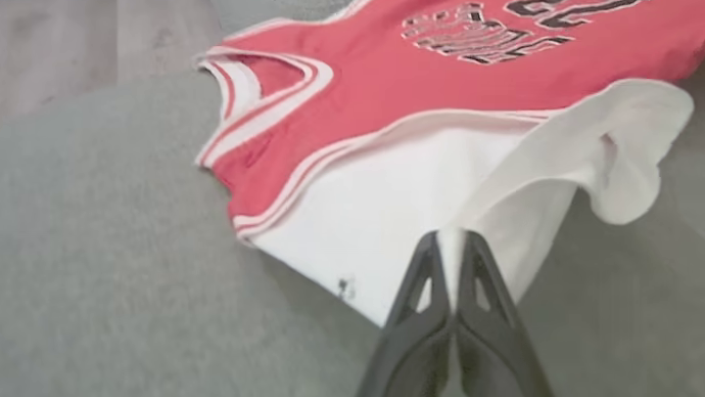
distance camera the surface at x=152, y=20 ~1561 millimetres
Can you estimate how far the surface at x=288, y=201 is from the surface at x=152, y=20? ~1570 millimetres
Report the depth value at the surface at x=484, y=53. ~263 millimetres
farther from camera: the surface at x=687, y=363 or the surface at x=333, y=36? The surface at x=333, y=36
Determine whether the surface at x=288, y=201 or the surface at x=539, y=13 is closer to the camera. The surface at x=288, y=201
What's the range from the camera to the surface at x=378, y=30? ~327 millimetres
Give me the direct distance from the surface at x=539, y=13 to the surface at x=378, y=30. ~103 millimetres
